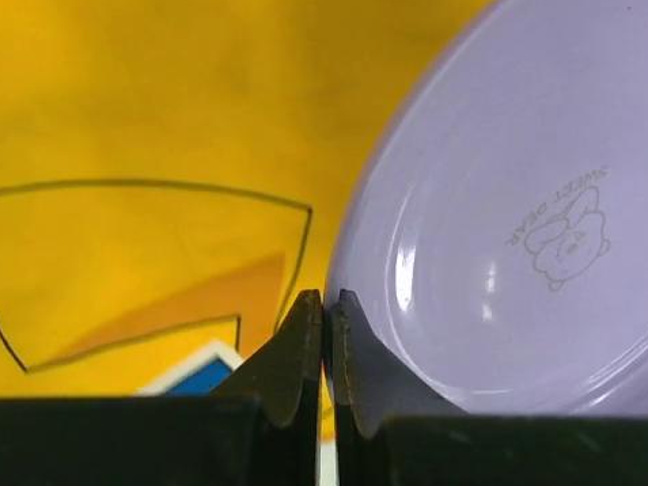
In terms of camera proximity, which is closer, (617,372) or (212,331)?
(617,372)

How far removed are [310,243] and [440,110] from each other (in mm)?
150

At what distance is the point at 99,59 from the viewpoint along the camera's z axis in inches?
8.71

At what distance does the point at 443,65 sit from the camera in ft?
0.42

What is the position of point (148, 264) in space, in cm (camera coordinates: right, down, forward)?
(-8.3, 1.0, 25.2)

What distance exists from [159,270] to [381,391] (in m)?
0.20

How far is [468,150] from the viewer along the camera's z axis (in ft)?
0.47

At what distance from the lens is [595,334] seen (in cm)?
20.5

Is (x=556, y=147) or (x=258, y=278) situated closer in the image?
(x=556, y=147)

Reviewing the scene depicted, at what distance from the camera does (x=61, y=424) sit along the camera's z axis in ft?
0.11

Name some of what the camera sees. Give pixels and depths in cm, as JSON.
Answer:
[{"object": "cloth", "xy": [87, 59], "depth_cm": 22.0}, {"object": "tilted plate", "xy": [563, 181], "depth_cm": 16.5}]

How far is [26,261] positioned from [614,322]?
0.817ft

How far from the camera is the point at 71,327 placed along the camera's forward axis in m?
0.25

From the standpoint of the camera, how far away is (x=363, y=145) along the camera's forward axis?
0.879 ft

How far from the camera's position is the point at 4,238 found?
230 millimetres

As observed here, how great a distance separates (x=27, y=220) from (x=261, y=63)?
12.5 centimetres

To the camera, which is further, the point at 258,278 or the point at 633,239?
the point at 258,278

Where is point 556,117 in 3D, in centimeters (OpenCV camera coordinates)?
(6.6, -3.6, 15.0)
